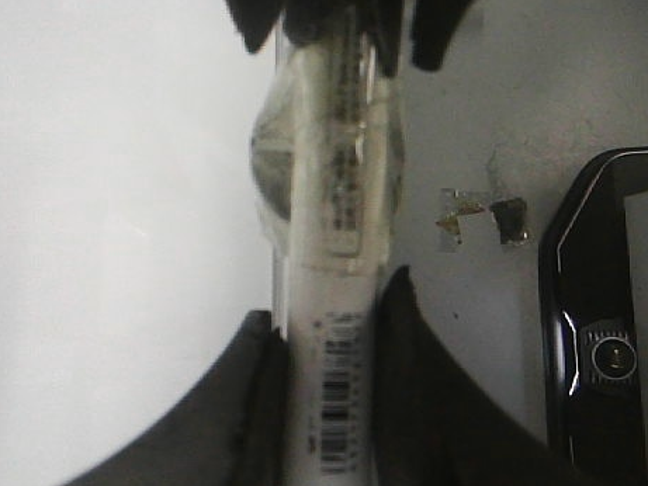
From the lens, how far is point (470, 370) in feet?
3.315

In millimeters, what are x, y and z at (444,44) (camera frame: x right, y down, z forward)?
(20, -33, 111)

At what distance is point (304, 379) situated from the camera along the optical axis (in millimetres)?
109

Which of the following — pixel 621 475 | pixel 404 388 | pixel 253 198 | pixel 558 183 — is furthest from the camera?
pixel 558 183

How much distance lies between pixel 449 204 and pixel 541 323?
0.217 metres

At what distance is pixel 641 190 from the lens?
33.82 inches

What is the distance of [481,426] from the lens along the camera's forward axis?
85 millimetres

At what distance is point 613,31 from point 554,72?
10.5 centimetres

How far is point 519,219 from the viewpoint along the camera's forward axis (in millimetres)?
1012

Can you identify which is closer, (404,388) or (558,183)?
(404,388)

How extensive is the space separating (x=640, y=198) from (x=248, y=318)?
77.7 cm

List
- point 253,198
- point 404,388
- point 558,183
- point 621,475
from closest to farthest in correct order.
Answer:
point 404,388
point 253,198
point 621,475
point 558,183

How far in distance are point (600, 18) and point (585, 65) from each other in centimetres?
7.7

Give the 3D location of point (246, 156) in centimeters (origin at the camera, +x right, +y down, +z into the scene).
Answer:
(-3.7, -4.2, 33.0)

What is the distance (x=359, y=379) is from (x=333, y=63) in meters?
0.050

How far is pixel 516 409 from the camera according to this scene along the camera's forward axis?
994mm

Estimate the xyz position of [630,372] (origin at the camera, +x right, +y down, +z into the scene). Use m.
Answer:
(0.355, 0.150, 0.808)

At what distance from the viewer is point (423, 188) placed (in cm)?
105.0

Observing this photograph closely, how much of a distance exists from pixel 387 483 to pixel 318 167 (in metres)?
0.047

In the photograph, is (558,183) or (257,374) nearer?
(257,374)

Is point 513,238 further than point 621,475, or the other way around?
point 513,238

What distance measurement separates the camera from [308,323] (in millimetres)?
109

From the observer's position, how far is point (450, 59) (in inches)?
42.16
